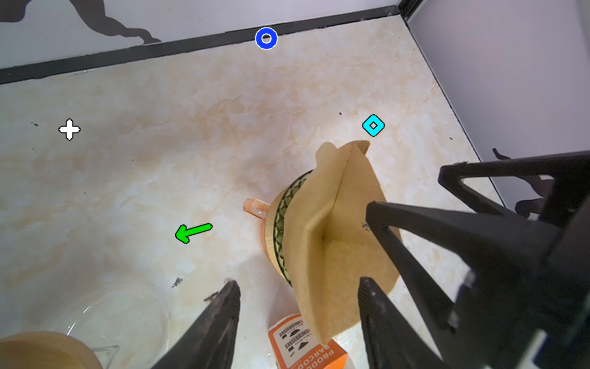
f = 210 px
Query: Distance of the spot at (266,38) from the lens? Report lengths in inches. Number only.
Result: 14.3
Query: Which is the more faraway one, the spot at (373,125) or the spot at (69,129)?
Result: spot at (373,125)
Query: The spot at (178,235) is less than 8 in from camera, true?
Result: Nope.
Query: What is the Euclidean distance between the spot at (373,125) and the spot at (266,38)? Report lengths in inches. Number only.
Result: 9.4
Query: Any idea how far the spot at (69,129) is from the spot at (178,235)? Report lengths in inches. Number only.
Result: 7.3
